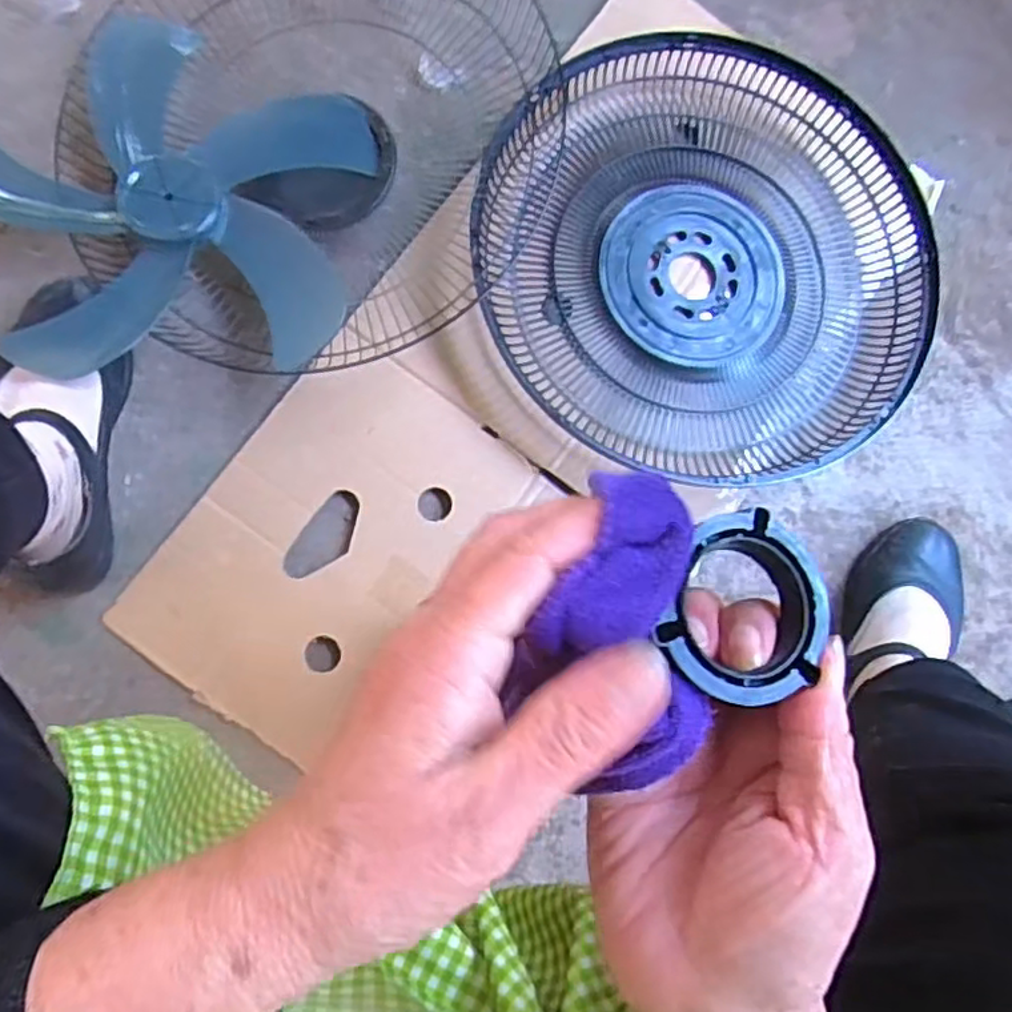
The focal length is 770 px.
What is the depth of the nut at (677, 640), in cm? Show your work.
Opposite edges: (743, 509), (741, 707)
True span ≈ 5.6 cm
Apparent span = √((743 − 741)² + (707 − 509)²) = 198 px
Distance from the camera = focal length × true span ÷ apparent span = 770 × 5.6 ÷ 198 = 21.8 cm
